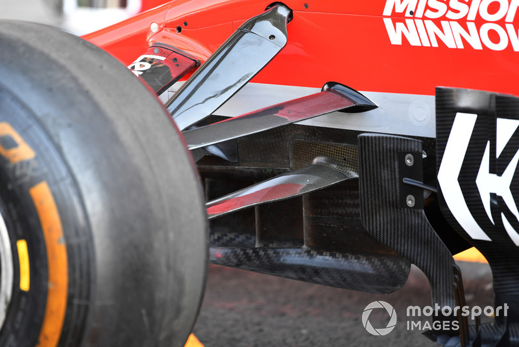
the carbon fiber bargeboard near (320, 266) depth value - 169.3 centimetres
